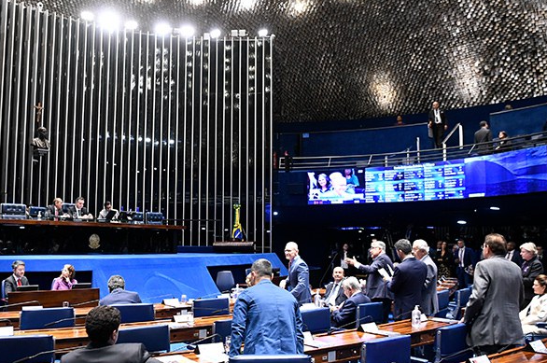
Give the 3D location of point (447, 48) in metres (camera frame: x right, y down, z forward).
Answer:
(5.71, -4.36, 19.19)

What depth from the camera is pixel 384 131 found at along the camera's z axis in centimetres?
2037

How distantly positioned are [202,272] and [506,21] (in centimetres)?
1241

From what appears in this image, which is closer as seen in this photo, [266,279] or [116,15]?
[266,279]

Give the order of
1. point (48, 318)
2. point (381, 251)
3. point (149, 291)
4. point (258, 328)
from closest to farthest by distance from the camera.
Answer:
1. point (258, 328)
2. point (48, 318)
3. point (381, 251)
4. point (149, 291)

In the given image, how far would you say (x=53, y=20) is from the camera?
52.7 feet

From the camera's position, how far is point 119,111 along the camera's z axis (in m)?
17.3

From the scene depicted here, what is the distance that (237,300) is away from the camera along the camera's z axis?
367 centimetres

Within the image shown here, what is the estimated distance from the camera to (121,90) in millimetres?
17474

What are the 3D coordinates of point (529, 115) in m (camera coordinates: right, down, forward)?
(6.90, -1.78, 15.85)

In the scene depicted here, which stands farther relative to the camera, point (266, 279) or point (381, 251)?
point (381, 251)

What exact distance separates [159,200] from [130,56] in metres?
4.76

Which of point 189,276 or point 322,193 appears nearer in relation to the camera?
point 189,276

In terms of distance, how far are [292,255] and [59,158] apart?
37.3 feet

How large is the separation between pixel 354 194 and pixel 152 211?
20.5 feet

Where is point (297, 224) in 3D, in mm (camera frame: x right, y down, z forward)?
(854, 1572, 20586)

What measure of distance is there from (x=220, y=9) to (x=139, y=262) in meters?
12.6

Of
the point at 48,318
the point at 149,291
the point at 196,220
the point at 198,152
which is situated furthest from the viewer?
the point at 198,152

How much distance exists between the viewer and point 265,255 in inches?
582

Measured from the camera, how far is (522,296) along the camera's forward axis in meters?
4.57

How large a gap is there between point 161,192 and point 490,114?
10.4 m

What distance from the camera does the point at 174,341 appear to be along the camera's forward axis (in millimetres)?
5619

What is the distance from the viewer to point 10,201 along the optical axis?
47.2ft
